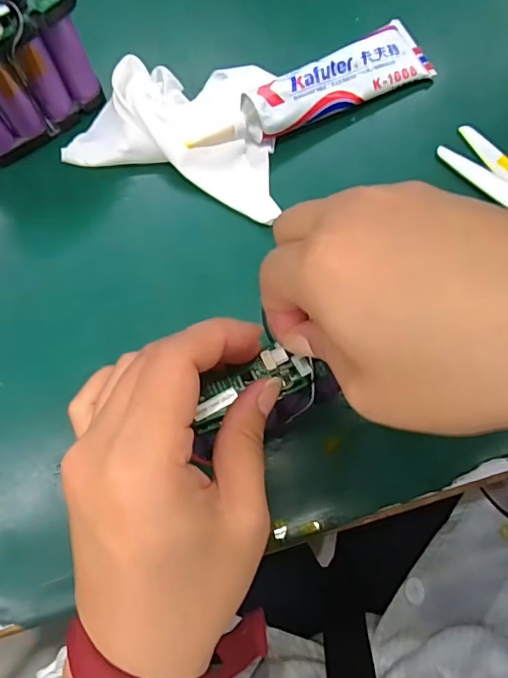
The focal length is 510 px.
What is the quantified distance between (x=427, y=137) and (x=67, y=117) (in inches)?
9.44

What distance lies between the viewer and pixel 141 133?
32.2cm

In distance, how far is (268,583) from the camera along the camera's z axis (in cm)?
54.4

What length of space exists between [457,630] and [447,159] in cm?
32.8

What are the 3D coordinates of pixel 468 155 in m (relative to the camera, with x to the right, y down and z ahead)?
(0.141, -0.121, 0.337)

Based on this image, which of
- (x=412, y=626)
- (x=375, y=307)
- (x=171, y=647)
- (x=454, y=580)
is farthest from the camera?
(x=454, y=580)

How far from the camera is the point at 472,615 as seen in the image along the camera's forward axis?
41.4 centimetres

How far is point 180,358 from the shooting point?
0.536ft

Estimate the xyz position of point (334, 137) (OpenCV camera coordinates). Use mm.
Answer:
(55, -138, 349)

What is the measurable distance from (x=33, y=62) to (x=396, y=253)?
270 mm

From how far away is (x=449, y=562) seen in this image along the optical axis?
0.431 m

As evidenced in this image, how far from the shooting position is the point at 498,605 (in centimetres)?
43.0

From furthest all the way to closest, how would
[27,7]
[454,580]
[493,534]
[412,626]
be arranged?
[493,534], [454,580], [412,626], [27,7]

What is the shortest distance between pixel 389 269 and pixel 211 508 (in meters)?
0.094

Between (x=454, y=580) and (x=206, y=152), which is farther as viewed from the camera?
(x=454, y=580)

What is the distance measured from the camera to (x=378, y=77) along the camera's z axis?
33.5 cm

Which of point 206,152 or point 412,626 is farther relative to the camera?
point 412,626

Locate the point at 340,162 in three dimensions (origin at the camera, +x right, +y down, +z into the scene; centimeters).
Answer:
(5.9, -12.1, 34.9)

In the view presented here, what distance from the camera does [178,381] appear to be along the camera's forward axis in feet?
0.523

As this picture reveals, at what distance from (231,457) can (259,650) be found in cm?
9.5

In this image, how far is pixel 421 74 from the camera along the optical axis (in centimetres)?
34.4

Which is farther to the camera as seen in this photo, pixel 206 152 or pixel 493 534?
pixel 493 534

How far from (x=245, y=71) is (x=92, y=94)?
4.10 inches
